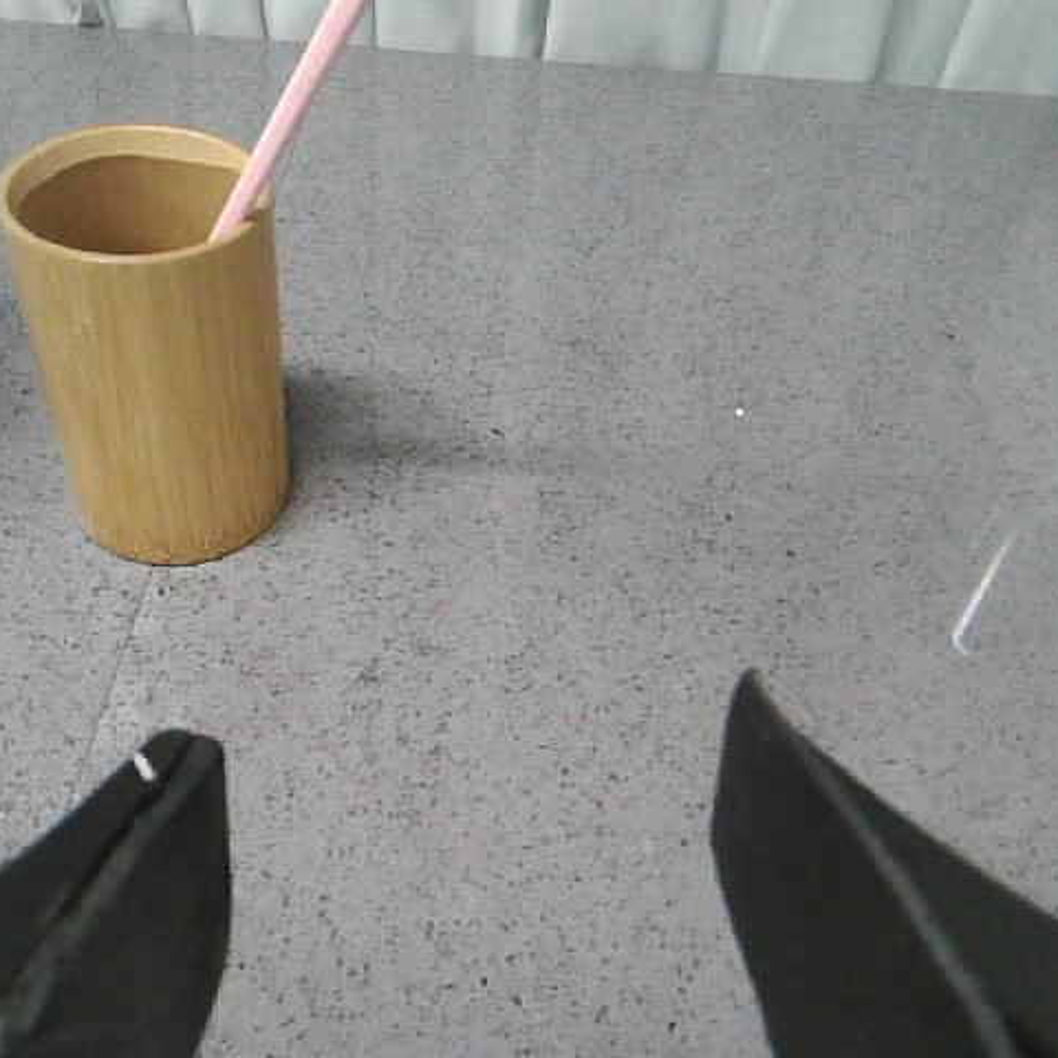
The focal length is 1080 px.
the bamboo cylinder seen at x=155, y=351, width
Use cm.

roughly 8 centimetres

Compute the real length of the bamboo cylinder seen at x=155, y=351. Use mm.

roughly 150 millimetres

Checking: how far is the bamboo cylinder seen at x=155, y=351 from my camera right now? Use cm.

roughly 33 centimetres

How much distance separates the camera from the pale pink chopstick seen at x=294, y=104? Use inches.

roughly 11 inches

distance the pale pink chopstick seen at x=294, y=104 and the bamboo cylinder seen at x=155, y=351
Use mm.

roughly 85 millimetres

